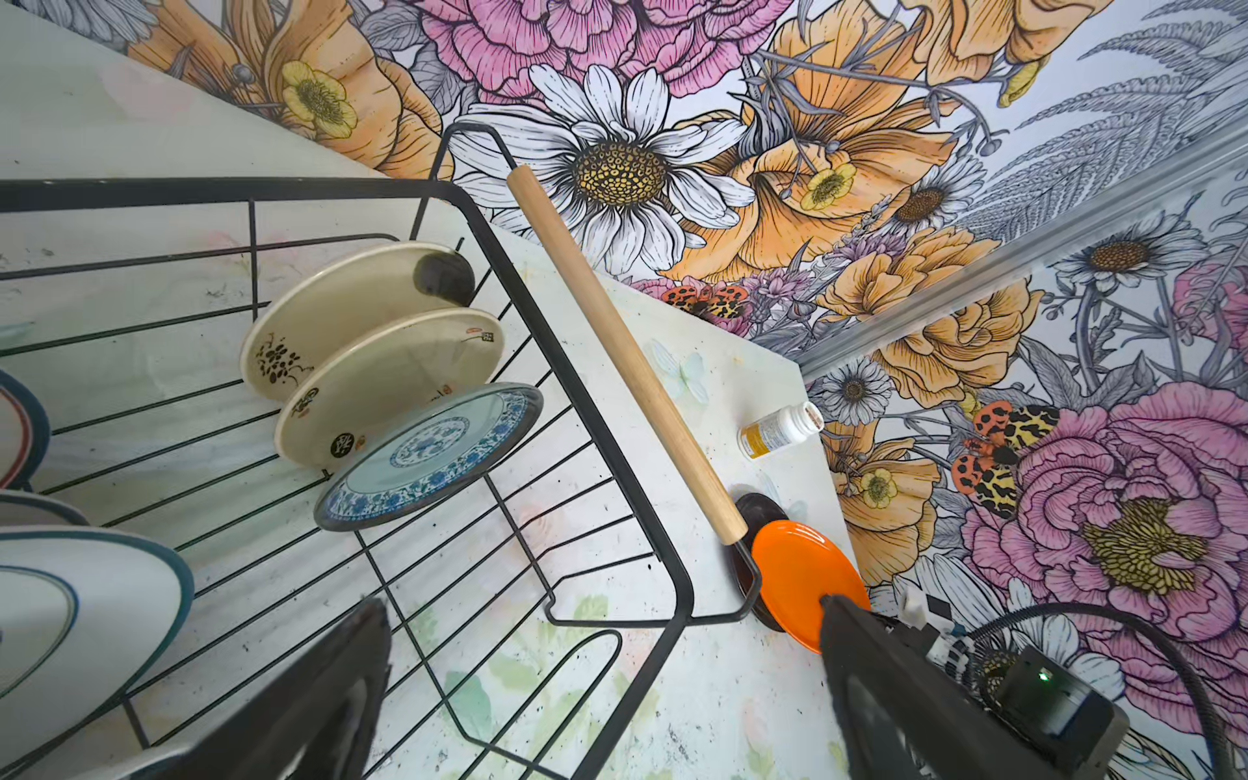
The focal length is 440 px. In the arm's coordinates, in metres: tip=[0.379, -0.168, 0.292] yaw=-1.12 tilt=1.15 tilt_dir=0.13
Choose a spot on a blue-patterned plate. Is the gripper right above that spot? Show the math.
Blue-patterned plate: at (433, 459)
Spot straight below the gripper: (354, 669)
Offset right in the image ≈ 0.008 m
Offset up in the image ≈ 0.120 m
Image right, in the arm's axes = (cos(yaw), sin(yaw)) = (cos(-1.12), sin(-1.12)) = (0.436, -0.900)
Image up, in the arm's axes = (-sin(yaw), cos(yaw)) = (0.900, 0.436)
Move = offset right × image right + offset up × image up = 0.008 × (0.436, -0.900) + 0.120 × (0.900, 0.436) = (0.111, 0.045) m
Goal = tip + move = (0.379, -0.168) + (0.111, 0.045) = (0.490, -0.123) m
Length of the move = √(0.111² + 0.045²) = 0.120 m
Lined up (within 0.02 m)? 0.120 ≥ 0.02, so no
